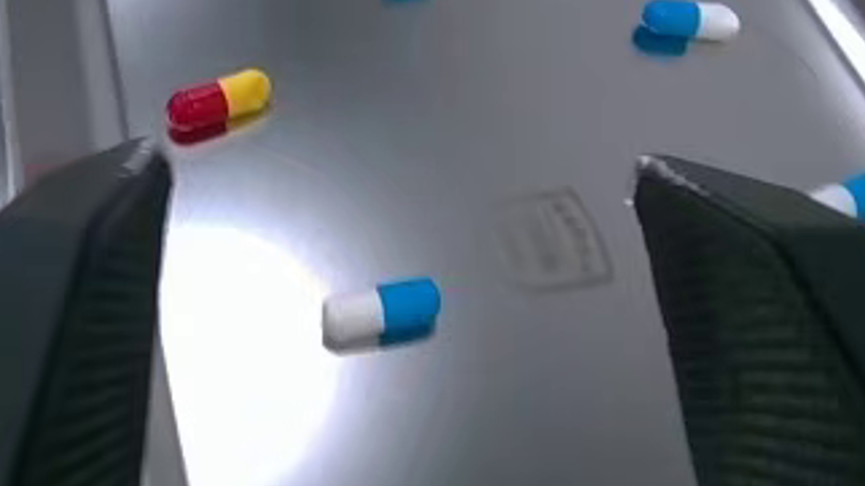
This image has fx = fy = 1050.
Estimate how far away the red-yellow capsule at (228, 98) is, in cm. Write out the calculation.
Real size ≈ 2.0 cm
Endpoints: (170, 119), (269, 85)
Size in pixels = √((269 - 170)² + (119 - 85)²) = 105 px
Depth = focal length · real size / size in pixels = 1050 · 2.0 / 105 = 20.0 cm
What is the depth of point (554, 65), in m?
0.216
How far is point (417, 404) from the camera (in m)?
0.166
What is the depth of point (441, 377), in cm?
17.0
